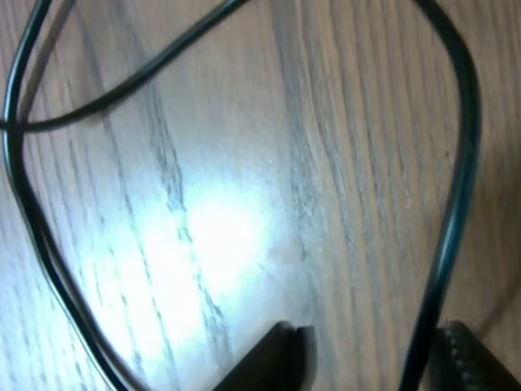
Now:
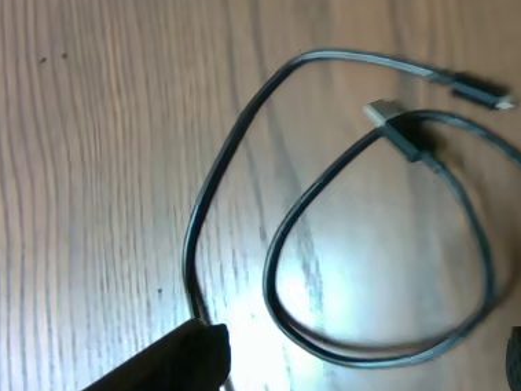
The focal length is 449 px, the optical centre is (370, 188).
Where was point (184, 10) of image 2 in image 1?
out of view
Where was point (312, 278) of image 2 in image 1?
[170, 172]
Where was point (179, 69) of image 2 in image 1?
out of view
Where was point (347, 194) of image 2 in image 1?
[207, 74]
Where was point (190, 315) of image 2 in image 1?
[21, 222]
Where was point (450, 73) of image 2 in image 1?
out of view
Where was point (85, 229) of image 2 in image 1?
out of view
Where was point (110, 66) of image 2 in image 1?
out of view
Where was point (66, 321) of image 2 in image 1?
out of view
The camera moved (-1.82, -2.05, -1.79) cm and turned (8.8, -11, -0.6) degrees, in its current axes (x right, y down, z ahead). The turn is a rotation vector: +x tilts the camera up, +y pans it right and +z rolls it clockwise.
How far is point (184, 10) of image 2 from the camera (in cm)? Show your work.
Same point in image 1: out of view, so can't triangulate
Depth ~ 23.7 cm
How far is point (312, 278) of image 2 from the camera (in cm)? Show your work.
Same point in image 1: (170, 172)
Lens distortion: small
Corrected for the turn = (170, 172) rotated by (-8.8, 11, 0.6) degrees = (265, 239)
Parallax in x = 265 - 312 = -47 px
Pixels from centre = 265 - 370 = -105 px
Depth = (focal length * move right - pixels from centre * move ahead) / parallax = (449 * (-1.82) - (-105) * (-1.79)) / (-47) = (-817.18 - 187.95) / (-47) = -1005.13 / (-47) = 21.4 cm
